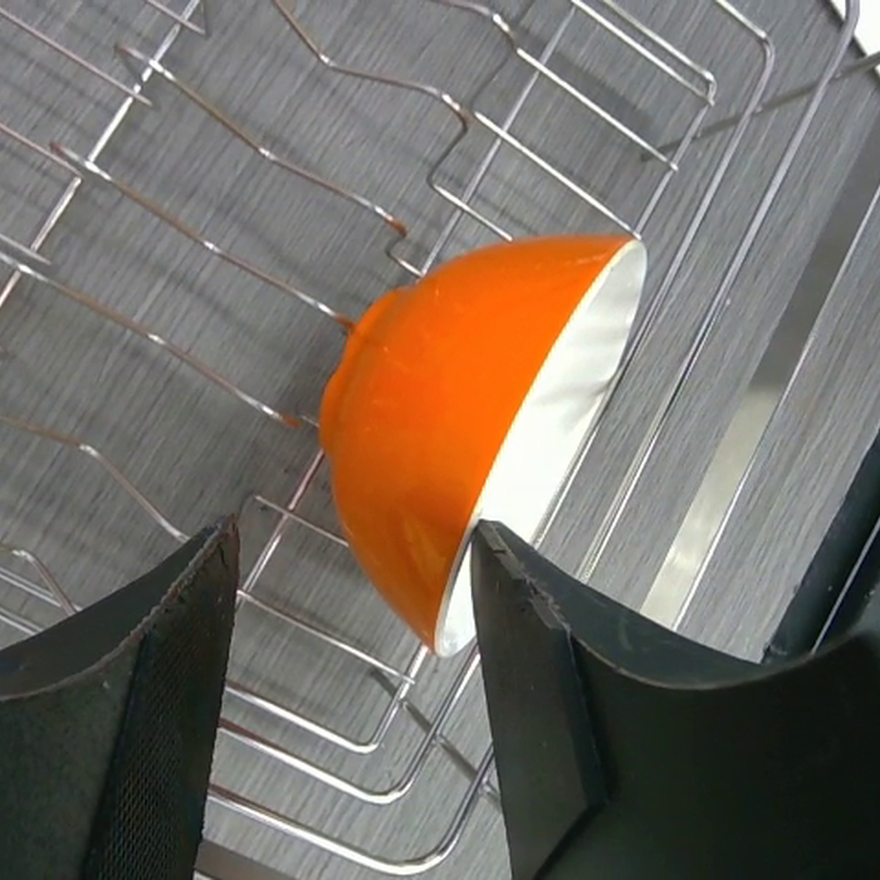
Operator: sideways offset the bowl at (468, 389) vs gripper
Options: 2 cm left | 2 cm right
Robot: 2 cm right
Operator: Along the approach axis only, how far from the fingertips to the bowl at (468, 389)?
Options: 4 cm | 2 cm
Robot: 2 cm
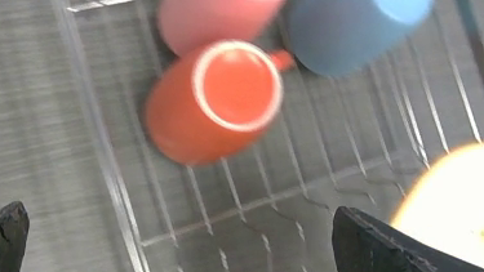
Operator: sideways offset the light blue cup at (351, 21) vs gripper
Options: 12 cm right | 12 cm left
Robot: 12 cm right
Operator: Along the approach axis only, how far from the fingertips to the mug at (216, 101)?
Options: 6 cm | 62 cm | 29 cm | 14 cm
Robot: 14 cm
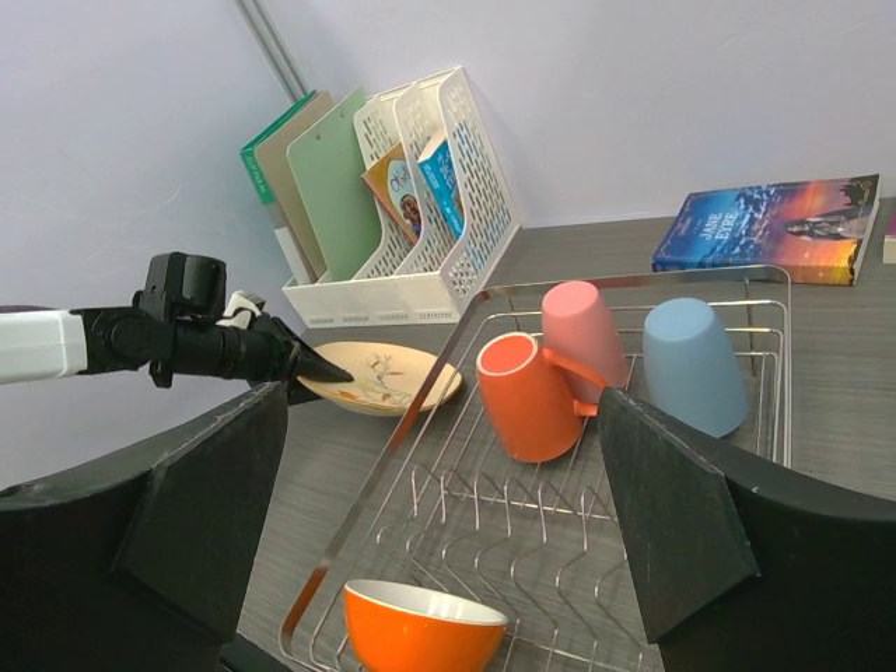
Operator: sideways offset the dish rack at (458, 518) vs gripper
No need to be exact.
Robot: 1 cm right
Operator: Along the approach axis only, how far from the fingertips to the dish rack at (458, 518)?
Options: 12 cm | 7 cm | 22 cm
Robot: 12 cm
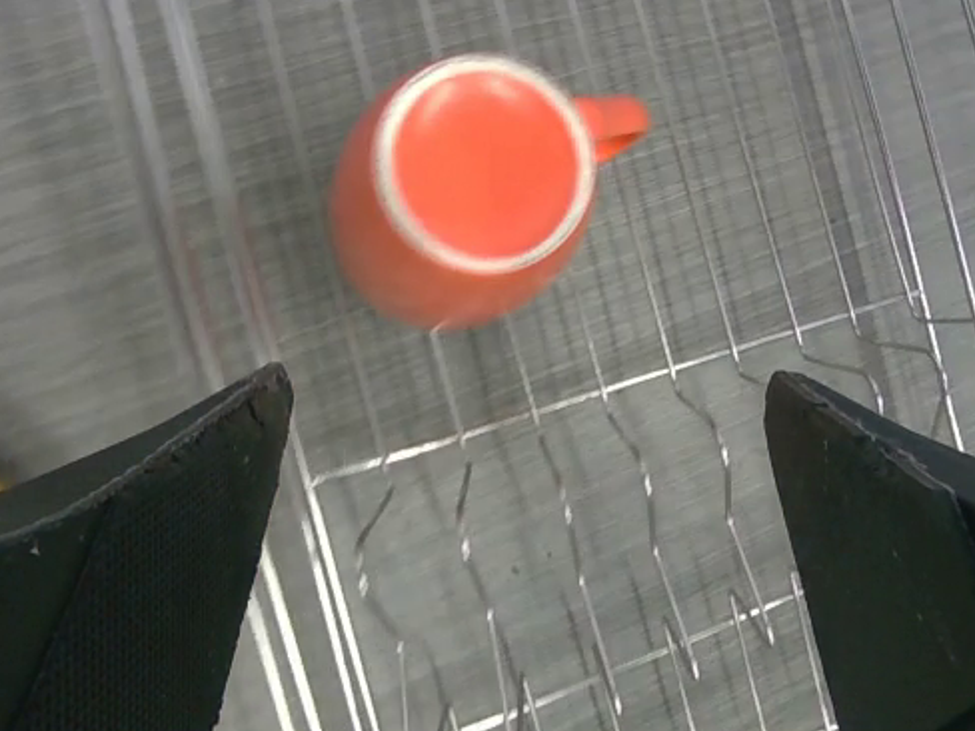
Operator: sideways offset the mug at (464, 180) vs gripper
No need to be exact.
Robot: 2 cm left
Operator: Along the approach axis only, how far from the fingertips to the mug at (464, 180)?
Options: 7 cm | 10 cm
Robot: 7 cm
